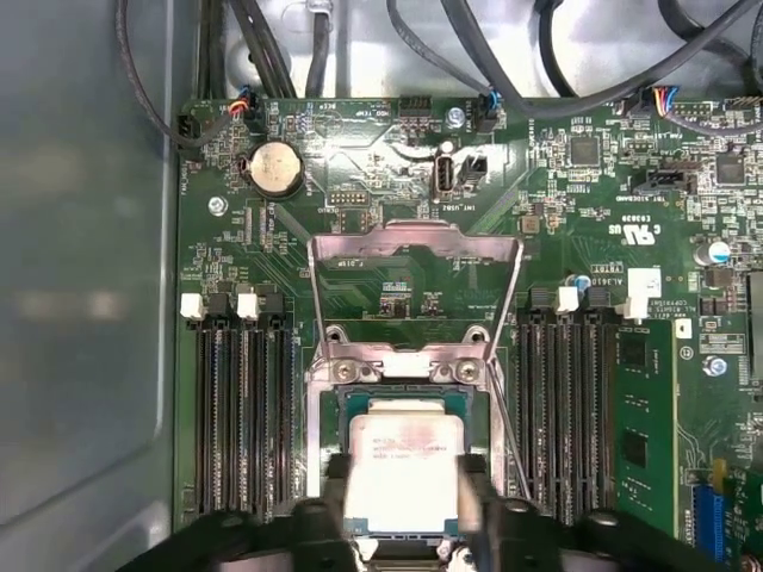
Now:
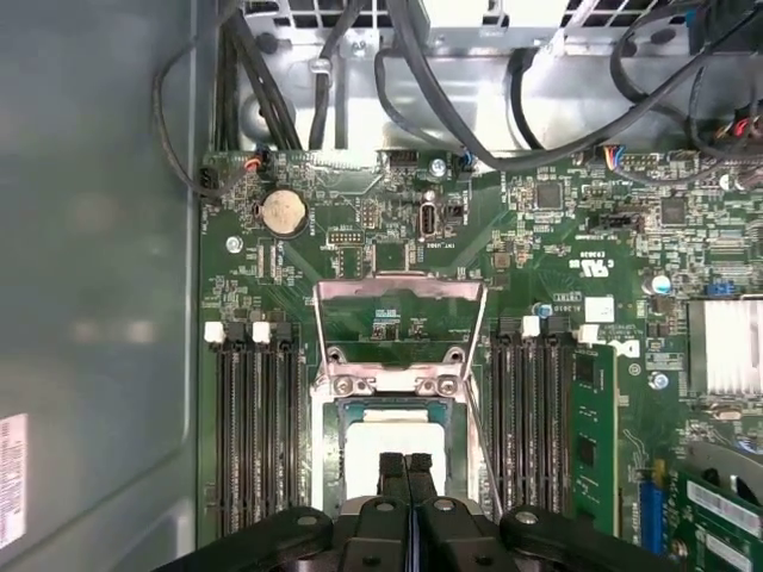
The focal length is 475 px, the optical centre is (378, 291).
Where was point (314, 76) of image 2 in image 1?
[312, 18]
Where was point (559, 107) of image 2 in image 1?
[593, 53]
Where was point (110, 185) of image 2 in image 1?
[52, 109]
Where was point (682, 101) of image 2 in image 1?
[743, 38]
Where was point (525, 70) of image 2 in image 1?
[555, 7]
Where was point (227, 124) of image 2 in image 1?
[211, 72]
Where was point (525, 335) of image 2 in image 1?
[560, 310]
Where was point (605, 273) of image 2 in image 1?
[650, 240]
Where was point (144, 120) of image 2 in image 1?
[104, 44]
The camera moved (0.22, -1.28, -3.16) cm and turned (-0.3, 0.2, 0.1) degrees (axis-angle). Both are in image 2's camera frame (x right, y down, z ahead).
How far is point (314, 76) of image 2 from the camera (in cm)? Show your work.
Match in image 1: (312, 18)
Lens distortion: small
Corrected for the turn = (312, 18) rotated by (0.3, -0.2, -0.1) degrees = (310, 15)
Parallax in y = 15 − 76 = -61 px
Pixels from centre = 15 − 291 = -276 px
Depth = (focal length × move down − pixels from centre × move ahead) ÷ parallax = (475 × (-1.28) − (-276) × (-3.16)) ÷ (-61) = (-608 − 872.16) ÷ (-61) = -1480.16 ÷ (-61) = 24.3 cm
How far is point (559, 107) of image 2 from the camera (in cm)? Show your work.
Match in image 1: (593, 53)
Lens distortion: small
Corrected for the turn = (593, 53) rotated by (0.3, -0.2, -0.1) degrees = (591, 50)
Parallax in y = 50 − 107 = -57 px
Pixels from centre = 50 − 291 = -241 px
Depth = (focal length × move down − pixels from centre × move ahead) ÷ parallax = (475 × (-1.28) − (-241) × (-3.16)) ÷ (-57) = (-608 − 761.56) ÷ (-57) = -1369.56 ÷ (-57) = 24.0 cm
